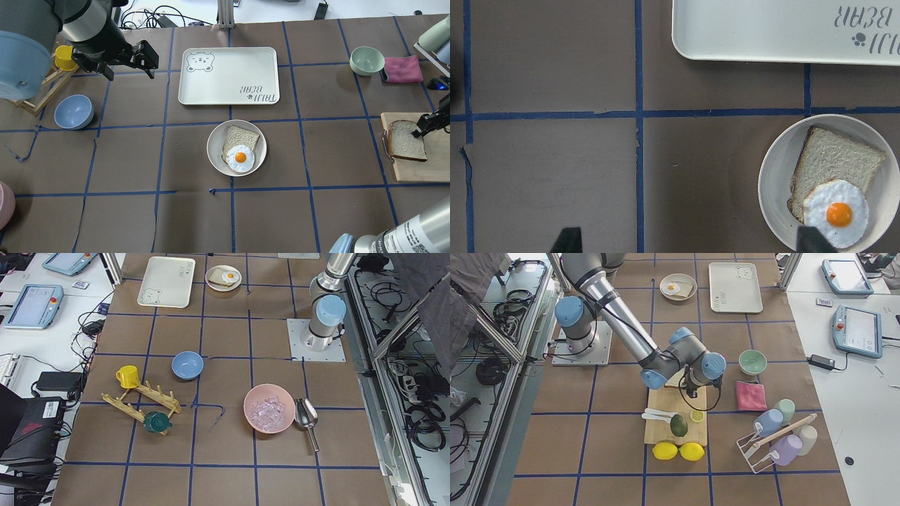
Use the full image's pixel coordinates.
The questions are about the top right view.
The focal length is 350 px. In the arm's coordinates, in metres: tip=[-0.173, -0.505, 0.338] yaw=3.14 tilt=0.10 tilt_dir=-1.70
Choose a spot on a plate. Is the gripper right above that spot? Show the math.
Plate: pixel (775, 186)
Going straight down, the gripper lands at: (664, 149)
Offset right in the picture ≈ 0.154 m
Offset up in the picture ≈ -0.052 m
Picture right, in the arm's axes = (cos(yaw), sin(yaw)) = (cos(3.14), sin(3.14)) = (-1.000, 0.002)
Picture up, in the arm's axes = (-sin(yaw), cos(yaw)) = (-0.002, -1.000)
Move = offset right * picture right + offset up * picture up = 0.154 * (-1.000, 0.002) + (-0.052) * (-0.002, -1.000) = (-0.154, 0.052) m
Target = tip + move = (-0.173, -0.505) + (-0.154, 0.052) = (-0.327, -0.453) m
Length of the move = sqrt((-0.154)^2 + 0.052^2) = 0.163 m
Lined up (within 0.02 m)? 0.163 >= 0.02, so no
